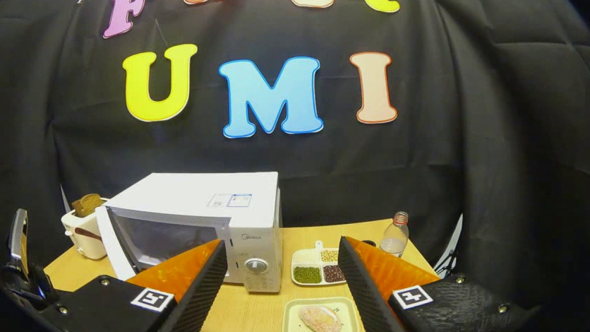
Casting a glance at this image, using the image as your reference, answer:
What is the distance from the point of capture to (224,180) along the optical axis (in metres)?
0.592

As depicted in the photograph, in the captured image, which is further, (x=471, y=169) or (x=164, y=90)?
(x=164, y=90)

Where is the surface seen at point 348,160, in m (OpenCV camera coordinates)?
(0.199, -0.020, 0.815)

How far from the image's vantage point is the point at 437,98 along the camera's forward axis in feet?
2.323

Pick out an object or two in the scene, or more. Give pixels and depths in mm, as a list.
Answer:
- divided dish [317, 267]: 550 mm

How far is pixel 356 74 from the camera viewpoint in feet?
2.433

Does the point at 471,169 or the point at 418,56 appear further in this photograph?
the point at 418,56

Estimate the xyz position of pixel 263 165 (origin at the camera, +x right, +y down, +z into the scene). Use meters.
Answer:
(-0.111, -0.001, 0.797)

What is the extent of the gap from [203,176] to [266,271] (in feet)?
1.166

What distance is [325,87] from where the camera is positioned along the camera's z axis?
747 millimetres

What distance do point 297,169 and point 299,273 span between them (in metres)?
0.413

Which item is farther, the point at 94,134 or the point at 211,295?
the point at 94,134

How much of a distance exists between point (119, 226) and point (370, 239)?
28.70 inches

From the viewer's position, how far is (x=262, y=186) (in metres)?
0.559

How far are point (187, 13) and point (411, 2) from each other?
960 mm

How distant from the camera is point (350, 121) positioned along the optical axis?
0.783 meters

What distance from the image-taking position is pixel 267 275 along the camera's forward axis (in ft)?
1.360

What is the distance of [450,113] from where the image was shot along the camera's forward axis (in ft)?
2.220
